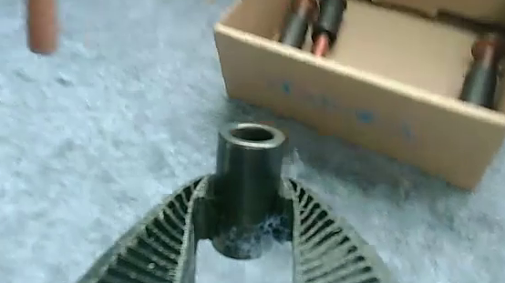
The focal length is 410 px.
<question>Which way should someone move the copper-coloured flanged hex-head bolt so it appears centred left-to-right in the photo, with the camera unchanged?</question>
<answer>left</answer>
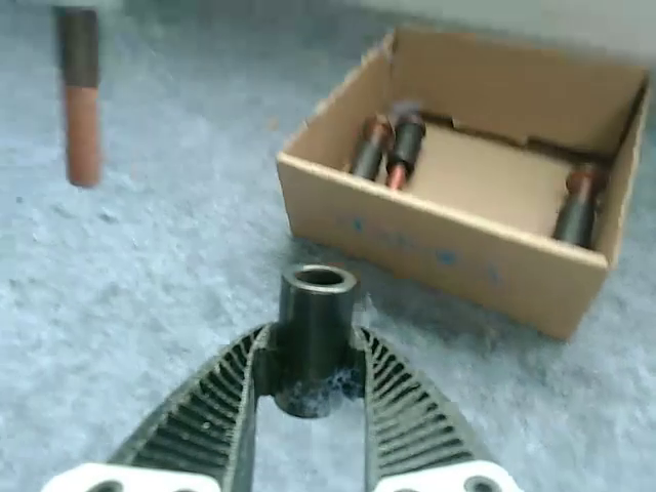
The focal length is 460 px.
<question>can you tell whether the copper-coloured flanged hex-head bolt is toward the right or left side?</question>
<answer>right</answer>
